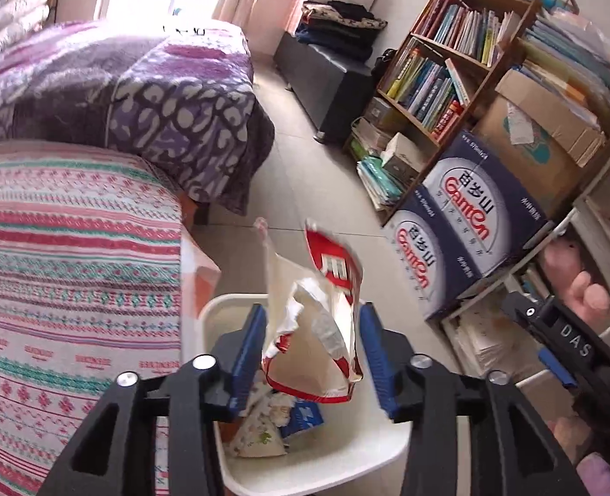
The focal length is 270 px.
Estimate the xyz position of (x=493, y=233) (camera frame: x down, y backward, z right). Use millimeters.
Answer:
(-36, -556, 476)

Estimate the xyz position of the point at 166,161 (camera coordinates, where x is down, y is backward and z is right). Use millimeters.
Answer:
(-158, -428, -255)

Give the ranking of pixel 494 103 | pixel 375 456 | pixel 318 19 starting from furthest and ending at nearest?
1. pixel 318 19
2. pixel 494 103
3. pixel 375 456

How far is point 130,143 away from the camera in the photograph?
1.263 ft

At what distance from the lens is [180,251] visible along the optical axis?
295 mm

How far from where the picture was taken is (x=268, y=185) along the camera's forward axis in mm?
862

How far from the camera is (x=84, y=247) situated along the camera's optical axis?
0.234m

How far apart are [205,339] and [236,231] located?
47.4 cm

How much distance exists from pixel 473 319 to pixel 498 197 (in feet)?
1.182

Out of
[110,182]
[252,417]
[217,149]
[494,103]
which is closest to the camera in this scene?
[110,182]

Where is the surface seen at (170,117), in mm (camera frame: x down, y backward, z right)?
(-230, -392, -240)

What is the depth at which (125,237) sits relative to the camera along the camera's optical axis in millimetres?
268

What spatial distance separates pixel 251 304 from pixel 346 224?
0.641 metres

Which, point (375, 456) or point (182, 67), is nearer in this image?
point (375, 456)

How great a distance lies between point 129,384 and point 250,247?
2.045ft

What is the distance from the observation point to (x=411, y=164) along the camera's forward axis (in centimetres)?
84.1

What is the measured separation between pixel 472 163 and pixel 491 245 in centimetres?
22.8

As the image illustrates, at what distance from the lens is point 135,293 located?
23.9cm

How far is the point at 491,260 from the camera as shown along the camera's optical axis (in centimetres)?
56.3

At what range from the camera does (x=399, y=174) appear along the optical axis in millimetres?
874

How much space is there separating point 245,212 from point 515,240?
636 millimetres

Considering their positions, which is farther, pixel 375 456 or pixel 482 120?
pixel 482 120

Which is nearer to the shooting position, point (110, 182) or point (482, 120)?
point (110, 182)
